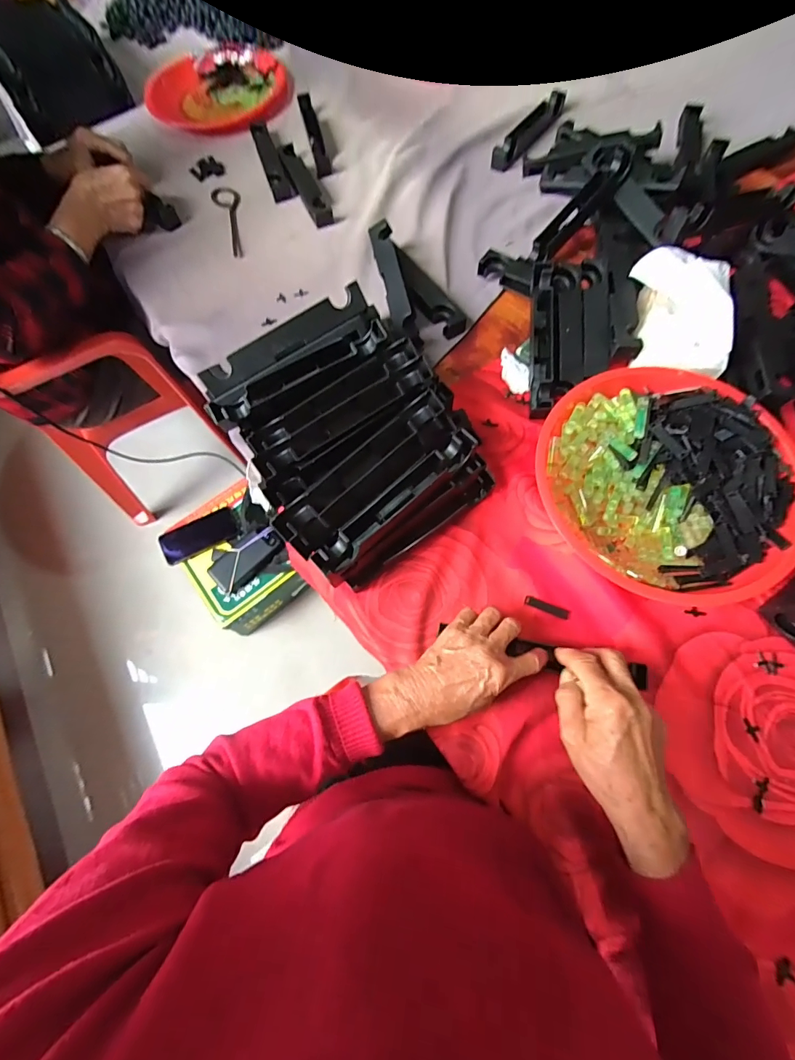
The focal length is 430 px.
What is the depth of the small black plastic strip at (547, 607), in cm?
44.7
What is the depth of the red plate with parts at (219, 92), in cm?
80.9
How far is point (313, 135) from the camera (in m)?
0.732
